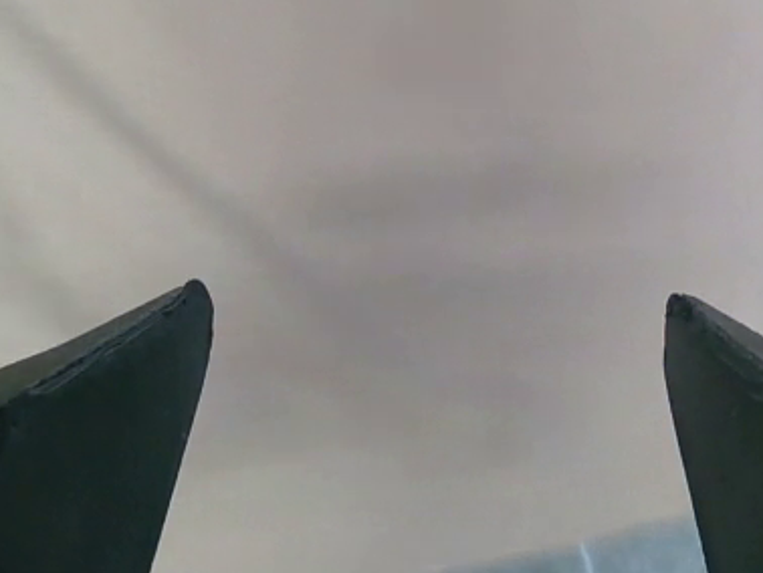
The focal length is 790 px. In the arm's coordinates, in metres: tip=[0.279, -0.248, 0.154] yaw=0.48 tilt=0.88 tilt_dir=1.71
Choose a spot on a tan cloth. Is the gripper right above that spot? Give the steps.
Tan cloth: at (453, 43)
Spot straight below the gripper: (297, 238)
Error right in the image ≈ 0.057 m
Error up in the image ≈ 0.072 m
Image right, in the arm's axes = (cos(yaw), sin(yaw)) = (cos(0.48), sin(0.48)) = (0.887, 0.462)
Image up, in the arm's axes = (-sin(yaw), cos(yaw)) = (-0.462, 0.887)
Move = error right × image right + error up × image up = 0.057 × (0.887, 0.462) + 0.072 × (-0.462, 0.887) = (0.017, 0.090) m
Target = tip + move = (0.279, -0.248) + (0.017, 0.090) = (0.296, -0.158) m
Distance to move = √(0.017² + 0.090²) = 0.092 m
Lined up (within 0.02 m)? 0.092 ≥ 0.02, so no
